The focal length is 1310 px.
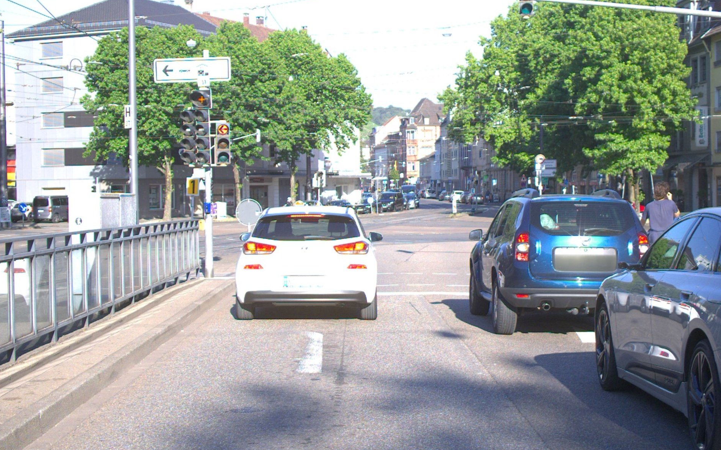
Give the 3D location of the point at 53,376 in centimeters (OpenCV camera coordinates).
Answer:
(-242, 119, 1032)

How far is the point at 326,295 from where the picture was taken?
52.6 feet

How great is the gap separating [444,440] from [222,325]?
8067 millimetres

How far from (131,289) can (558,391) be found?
647 cm

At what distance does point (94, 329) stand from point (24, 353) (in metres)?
2.52

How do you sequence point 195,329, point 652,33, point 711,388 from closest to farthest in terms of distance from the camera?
point 711,388
point 195,329
point 652,33

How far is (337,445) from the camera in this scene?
8166 millimetres

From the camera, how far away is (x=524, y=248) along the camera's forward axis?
1414 centimetres

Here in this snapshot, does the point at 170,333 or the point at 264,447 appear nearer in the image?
the point at 264,447

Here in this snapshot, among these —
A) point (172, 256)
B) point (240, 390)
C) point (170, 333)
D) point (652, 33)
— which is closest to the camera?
point (240, 390)

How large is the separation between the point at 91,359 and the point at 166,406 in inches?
73.7

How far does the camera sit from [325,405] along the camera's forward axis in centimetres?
977

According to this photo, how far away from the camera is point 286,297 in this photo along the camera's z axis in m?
16.0

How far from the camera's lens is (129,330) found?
1410cm

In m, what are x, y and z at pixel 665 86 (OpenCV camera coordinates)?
(16.99, -7.68, 72.85)

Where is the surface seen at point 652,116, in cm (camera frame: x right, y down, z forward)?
(1632, -603, 7313)

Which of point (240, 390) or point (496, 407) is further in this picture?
point (240, 390)

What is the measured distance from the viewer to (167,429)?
874 centimetres

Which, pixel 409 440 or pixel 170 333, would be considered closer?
pixel 409 440

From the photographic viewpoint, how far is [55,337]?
11.5 meters

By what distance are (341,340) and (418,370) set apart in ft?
8.32

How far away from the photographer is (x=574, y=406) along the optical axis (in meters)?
9.83

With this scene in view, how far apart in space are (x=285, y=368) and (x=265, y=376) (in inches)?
24.4
